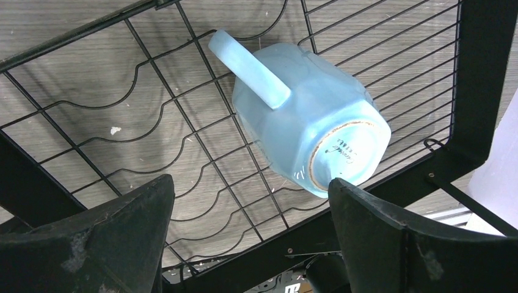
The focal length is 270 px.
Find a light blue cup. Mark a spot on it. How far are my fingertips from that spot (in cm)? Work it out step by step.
Where the fingertips would meet: at (250, 181), depth ≈ 14.9 cm
Light blue cup: at (313, 122), depth ≈ 13.5 cm
Forward = object depth - fingertip depth = 13.5 - 14.9 = -1.4 cm
Right of the fingertips ≈ 3.3 cm
Down from the fingertips ≈ -3.2 cm
Straight-line distance = √(forward² + right² + down²) = √((-1.4)² + 3.3² + (-3.2)²) = 4.8 cm
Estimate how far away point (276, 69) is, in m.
0.170
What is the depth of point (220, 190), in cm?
30.3
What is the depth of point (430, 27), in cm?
27.7
